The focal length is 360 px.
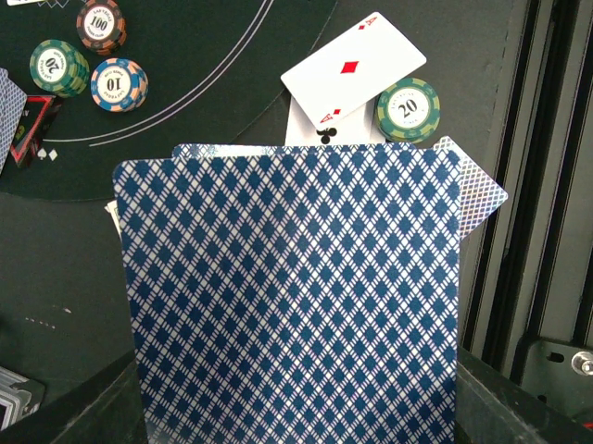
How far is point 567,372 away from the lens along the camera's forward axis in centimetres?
24.4

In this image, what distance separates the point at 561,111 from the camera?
9.64 inches

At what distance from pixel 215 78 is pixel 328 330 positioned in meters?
0.259

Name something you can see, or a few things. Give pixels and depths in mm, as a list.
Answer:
- green chip (408, 108): 238 mm

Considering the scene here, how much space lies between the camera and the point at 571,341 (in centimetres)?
24.9

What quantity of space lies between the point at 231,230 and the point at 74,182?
0.295 meters

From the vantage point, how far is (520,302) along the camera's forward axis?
9.97 inches

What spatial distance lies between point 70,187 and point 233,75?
0.166m

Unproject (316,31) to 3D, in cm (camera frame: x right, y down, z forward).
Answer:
(1.4, -14.2, 26.7)

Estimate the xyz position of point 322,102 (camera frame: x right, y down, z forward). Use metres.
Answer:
(0.018, -0.085, 0.252)

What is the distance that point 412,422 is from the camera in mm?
72

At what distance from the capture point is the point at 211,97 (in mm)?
281

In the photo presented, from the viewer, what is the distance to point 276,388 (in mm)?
64

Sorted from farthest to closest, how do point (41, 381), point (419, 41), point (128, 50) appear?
point (41, 381), point (128, 50), point (419, 41)

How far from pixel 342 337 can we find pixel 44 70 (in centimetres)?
32.9

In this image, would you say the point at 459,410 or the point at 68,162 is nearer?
the point at 459,410

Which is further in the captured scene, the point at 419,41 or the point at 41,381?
the point at 41,381

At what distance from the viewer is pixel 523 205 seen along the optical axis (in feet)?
0.846
